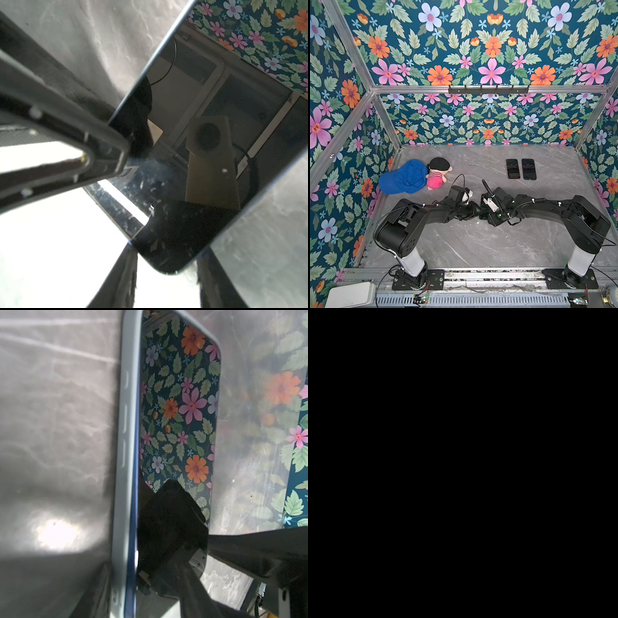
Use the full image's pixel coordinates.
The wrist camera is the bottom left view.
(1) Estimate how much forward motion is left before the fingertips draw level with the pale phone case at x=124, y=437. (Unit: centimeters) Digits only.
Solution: 2.0
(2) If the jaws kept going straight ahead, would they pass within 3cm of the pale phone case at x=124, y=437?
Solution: No
